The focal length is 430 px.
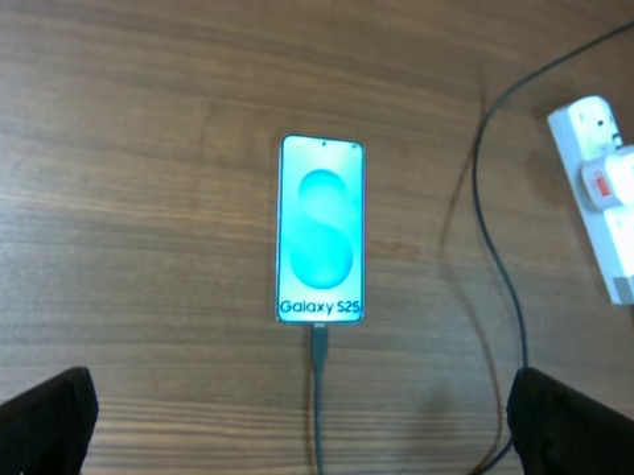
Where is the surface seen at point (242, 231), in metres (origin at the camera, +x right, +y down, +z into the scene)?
(-0.057, -0.004, 0.324)

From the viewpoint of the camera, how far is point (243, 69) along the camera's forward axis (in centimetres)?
33.9

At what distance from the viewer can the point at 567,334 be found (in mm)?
411

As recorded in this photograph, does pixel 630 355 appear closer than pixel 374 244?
No

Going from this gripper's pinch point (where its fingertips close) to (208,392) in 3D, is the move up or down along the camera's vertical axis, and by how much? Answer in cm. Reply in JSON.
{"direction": "down", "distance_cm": 7.7}

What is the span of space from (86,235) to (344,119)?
0.218 metres

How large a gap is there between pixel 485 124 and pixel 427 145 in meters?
0.070

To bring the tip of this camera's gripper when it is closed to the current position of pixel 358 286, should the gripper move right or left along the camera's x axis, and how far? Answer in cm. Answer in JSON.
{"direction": "right", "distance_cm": 3.6}

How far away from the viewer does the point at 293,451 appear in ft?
1.047

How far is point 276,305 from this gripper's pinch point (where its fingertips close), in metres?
0.230

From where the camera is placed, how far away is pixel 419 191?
377 millimetres

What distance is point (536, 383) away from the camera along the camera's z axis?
8.6 cm

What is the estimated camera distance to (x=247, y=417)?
31.1 cm

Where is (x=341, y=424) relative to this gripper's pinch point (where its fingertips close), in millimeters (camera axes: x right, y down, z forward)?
(22, 112, 238)

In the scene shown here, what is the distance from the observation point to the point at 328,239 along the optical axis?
33.6 centimetres

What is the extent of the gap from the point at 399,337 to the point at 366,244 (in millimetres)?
81

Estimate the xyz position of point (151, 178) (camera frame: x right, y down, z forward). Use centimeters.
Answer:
(-12.0, -4.3, 30.7)

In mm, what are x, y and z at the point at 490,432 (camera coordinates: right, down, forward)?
(151, 170, 374)

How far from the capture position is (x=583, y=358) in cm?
41.5

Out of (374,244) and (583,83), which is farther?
(583,83)

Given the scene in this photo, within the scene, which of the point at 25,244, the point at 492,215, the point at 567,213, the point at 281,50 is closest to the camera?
the point at 25,244

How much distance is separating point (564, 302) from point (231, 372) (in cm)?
32.0

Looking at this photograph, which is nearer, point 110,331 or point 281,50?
point 110,331

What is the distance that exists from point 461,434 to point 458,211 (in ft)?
0.632

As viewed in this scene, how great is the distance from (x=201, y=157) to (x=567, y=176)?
1.168ft

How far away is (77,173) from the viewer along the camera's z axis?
11.51 inches

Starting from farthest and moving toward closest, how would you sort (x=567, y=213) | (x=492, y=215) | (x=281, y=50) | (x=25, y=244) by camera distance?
1. (x=567, y=213)
2. (x=492, y=215)
3. (x=281, y=50)
4. (x=25, y=244)
